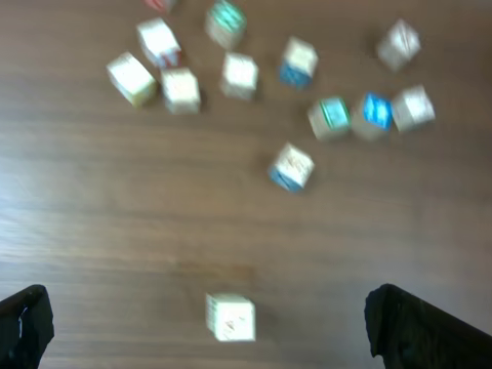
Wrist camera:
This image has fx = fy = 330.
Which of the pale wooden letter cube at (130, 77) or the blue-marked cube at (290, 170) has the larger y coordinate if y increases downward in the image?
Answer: The blue-marked cube.
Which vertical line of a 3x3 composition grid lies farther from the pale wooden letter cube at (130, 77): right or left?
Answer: Right.
